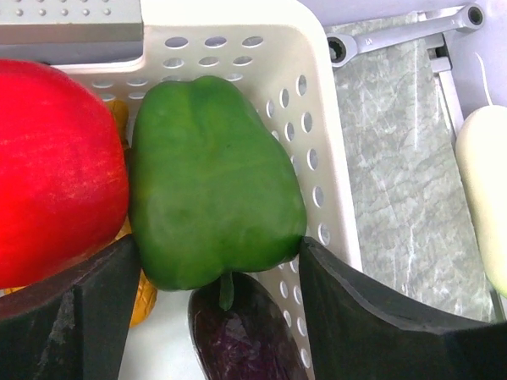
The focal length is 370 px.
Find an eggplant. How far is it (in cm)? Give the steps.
Location: (245, 343)
Edges: (201, 364), (290, 331)
Apparent size = √((290 - 201)² + (364 - 331)²) = 95 px
Actual size ≈ 4.1 cm
Depth = focal length · actual size / apparent size = 370 · 4.1 / 95 = 16.0 cm
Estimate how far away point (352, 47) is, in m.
0.224
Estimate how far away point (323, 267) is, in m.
0.108
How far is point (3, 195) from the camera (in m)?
0.096
